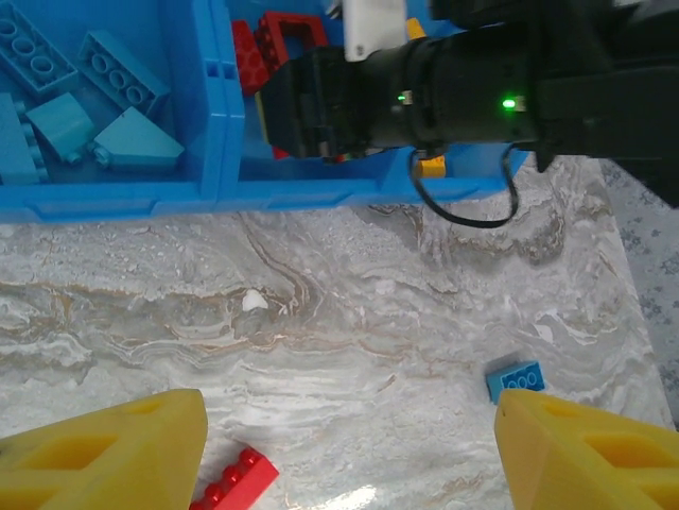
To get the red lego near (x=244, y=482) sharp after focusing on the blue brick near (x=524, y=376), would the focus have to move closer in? yes
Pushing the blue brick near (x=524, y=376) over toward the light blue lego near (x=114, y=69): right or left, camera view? left
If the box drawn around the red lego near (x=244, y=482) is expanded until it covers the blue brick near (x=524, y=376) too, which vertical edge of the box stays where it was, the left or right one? left
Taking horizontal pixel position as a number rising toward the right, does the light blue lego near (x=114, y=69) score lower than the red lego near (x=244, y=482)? yes
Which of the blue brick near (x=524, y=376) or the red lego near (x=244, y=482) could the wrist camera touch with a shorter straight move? the red lego
